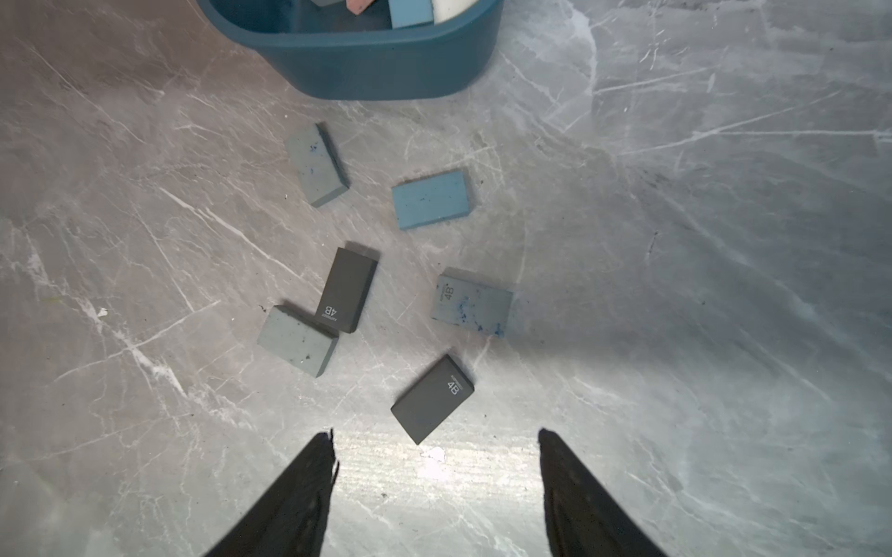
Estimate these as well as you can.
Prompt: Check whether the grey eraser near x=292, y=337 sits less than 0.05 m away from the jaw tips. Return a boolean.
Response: False

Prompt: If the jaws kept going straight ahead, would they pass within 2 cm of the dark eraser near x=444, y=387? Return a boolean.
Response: False

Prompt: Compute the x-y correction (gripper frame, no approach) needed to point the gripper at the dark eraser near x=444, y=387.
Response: 4 mm to the right and 48 mm down

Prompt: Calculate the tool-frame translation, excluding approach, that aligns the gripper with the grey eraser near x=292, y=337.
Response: 89 mm to the left and 31 mm down

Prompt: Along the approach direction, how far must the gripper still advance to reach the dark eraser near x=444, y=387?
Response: 70 mm

